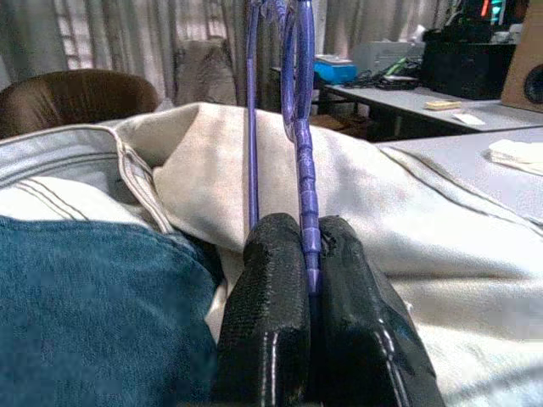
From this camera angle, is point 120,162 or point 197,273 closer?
point 197,273

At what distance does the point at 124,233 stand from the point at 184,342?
62 mm

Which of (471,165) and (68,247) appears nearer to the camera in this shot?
(68,247)

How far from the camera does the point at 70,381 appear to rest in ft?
0.359

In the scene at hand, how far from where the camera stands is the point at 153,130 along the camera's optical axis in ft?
0.800

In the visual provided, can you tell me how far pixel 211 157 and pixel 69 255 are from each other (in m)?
0.083

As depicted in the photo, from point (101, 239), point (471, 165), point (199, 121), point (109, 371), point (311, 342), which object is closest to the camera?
point (311, 342)

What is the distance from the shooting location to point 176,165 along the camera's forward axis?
0.202 metres

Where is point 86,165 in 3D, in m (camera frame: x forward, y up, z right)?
(0.258, 0.029, -0.139)

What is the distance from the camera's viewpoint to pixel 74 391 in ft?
0.355

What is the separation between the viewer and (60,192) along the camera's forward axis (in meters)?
0.209

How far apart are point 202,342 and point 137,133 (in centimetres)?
16.6

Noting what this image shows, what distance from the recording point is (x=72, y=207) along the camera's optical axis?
19.7 cm

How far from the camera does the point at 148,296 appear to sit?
147 mm

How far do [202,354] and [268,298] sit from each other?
0.319ft

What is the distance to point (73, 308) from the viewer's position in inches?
4.97

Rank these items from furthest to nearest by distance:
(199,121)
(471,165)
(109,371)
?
(471,165), (199,121), (109,371)

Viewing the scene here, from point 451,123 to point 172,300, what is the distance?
3.053ft

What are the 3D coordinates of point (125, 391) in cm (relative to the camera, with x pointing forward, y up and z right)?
(11.6, -6.2, -5.0)

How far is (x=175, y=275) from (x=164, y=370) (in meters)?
0.045

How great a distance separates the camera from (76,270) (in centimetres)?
14.0

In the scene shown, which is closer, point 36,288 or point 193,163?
point 36,288

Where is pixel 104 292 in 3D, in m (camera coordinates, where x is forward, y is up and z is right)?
(0.137, -0.034, -0.066)
